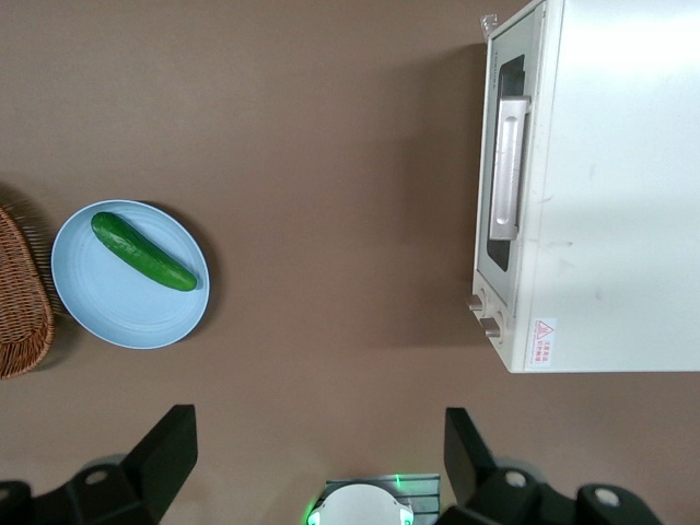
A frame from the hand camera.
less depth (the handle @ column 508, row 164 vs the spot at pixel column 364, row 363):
handle @ column 508, row 164
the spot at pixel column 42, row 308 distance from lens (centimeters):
62
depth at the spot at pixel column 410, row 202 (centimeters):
59
